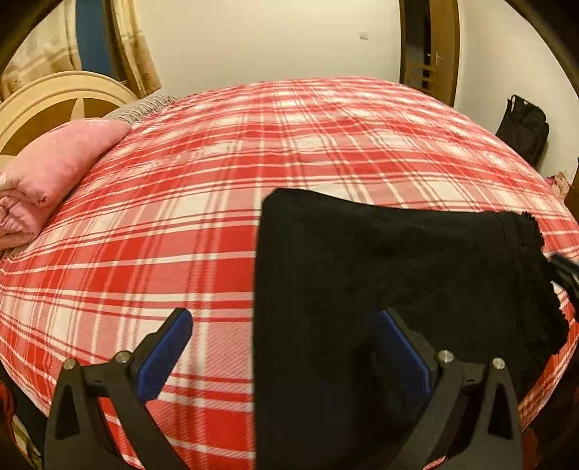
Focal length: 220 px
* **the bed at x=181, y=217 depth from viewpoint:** 24 cm
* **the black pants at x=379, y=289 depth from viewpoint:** 14 cm
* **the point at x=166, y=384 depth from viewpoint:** 13 cm
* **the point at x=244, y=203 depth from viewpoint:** 25 cm
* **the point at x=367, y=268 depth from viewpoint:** 15 cm
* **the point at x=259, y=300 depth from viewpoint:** 15 cm
